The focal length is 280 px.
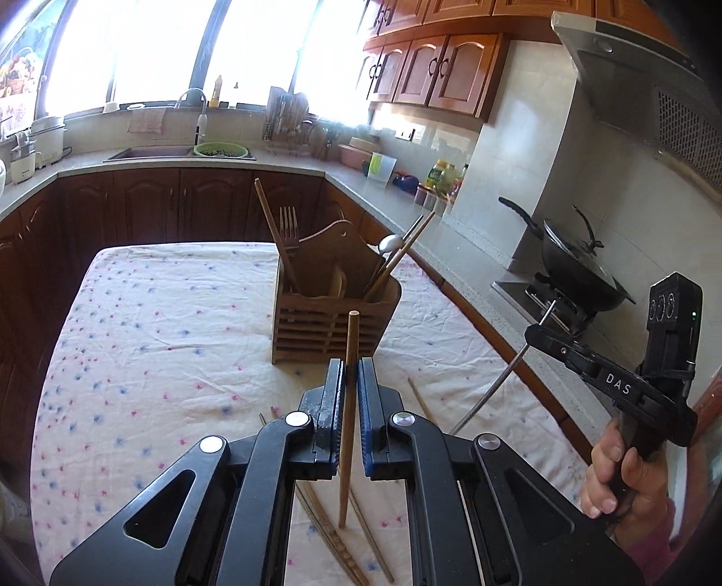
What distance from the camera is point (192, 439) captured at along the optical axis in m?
0.23

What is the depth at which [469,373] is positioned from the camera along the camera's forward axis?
1.453 feet

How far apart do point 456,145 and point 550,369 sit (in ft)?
4.04

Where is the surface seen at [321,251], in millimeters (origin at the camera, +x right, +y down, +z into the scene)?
(-32, -56, 347)

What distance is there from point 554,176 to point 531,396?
68.1 cm

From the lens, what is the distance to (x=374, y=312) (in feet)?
1.12

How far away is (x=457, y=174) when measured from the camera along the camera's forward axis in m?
1.20

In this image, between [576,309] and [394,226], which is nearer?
[576,309]

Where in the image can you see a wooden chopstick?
(350, 356)

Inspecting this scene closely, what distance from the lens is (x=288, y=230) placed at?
1.078ft

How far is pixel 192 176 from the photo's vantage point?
104.9cm

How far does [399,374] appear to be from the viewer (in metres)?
0.41

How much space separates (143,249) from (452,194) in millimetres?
1195

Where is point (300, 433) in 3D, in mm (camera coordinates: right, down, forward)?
(-13, 37, 68)

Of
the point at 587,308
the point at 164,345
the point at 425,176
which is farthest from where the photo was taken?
the point at 425,176

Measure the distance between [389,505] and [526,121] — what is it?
1.08 meters

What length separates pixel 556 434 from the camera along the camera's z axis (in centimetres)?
34.8

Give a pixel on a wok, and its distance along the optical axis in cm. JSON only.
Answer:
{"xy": [572, 267], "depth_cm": 50.1}

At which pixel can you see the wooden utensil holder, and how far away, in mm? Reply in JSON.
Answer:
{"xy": [332, 321], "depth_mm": 336}

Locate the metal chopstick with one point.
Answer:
(489, 394)

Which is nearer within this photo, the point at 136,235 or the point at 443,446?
the point at 443,446
